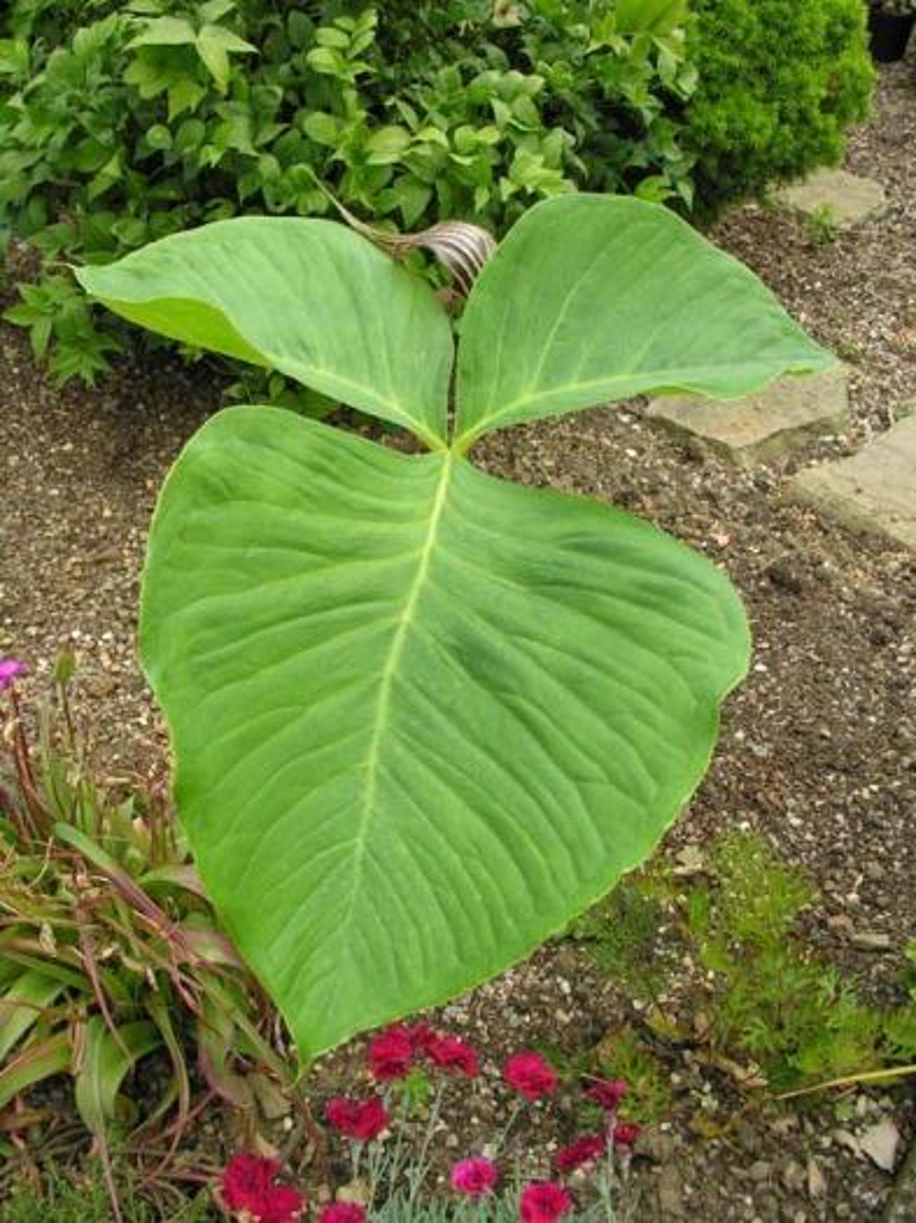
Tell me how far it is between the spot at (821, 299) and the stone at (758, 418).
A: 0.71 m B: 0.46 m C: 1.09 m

B

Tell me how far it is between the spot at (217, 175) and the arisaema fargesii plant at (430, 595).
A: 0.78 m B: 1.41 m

B

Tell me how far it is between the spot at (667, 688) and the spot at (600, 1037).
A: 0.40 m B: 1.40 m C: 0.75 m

C

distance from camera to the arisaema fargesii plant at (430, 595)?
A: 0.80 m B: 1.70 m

B

